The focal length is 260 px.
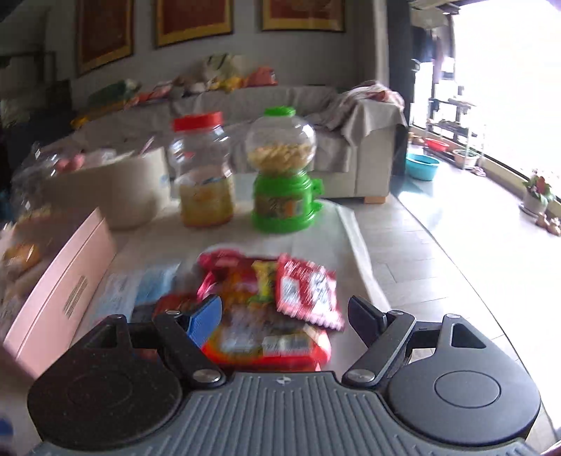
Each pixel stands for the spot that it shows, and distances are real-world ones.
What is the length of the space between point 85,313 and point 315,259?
0.846 feet

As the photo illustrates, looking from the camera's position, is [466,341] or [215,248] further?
[215,248]

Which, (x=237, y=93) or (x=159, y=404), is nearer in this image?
(x=159, y=404)

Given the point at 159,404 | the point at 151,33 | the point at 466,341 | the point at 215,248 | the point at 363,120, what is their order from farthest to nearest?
the point at 151,33 > the point at 363,120 > the point at 215,248 > the point at 466,341 > the point at 159,404

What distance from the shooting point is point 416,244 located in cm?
121.9

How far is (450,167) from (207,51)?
2672 mm

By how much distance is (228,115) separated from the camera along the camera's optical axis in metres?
1.764

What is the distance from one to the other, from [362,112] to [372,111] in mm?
63

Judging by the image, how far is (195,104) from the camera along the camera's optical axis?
1701mm

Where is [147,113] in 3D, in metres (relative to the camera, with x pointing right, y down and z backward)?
(-1.084, -0.980, -1.691)

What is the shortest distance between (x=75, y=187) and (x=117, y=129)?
1.961m

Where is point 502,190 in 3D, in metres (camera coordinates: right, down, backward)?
(2.153, -0.457, -1.870)

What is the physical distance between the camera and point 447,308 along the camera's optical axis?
0.849 metres

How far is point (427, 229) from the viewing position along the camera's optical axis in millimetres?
1330

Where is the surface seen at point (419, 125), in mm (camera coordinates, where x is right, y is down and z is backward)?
(1993, -1647, -3230)

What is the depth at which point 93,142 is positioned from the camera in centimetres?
171.0

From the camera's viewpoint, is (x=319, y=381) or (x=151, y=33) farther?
(x=151, y=33)

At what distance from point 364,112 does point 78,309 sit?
56.69 inches

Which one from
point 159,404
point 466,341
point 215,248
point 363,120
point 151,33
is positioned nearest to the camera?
point 159,404

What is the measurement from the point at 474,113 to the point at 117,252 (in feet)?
10.970

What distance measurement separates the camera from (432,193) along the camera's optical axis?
5.837ft

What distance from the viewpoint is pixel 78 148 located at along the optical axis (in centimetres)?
159.0

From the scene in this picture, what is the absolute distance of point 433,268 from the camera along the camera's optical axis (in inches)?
41.52
